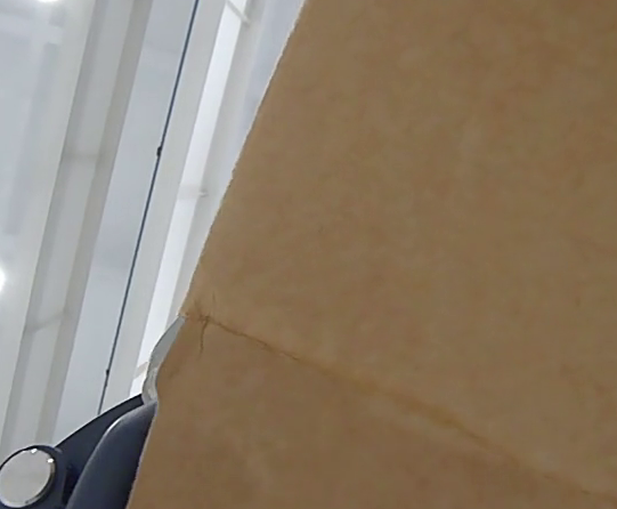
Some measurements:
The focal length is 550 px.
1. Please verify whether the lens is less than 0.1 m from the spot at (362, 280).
Yes.
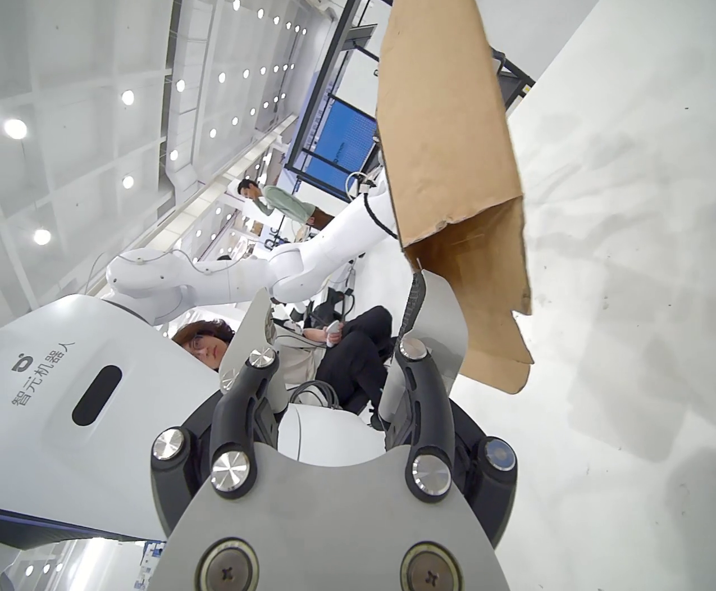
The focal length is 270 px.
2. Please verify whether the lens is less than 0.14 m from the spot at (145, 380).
No.
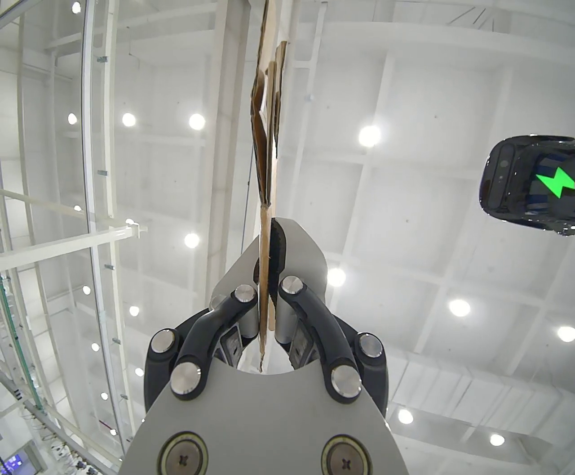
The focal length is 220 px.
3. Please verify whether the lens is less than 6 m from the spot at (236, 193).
Yes.
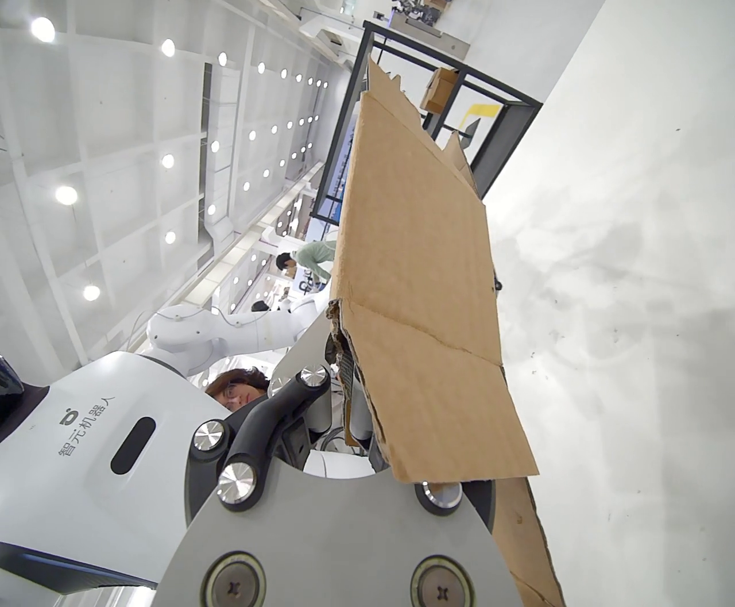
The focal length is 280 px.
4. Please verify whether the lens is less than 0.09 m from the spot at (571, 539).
No.
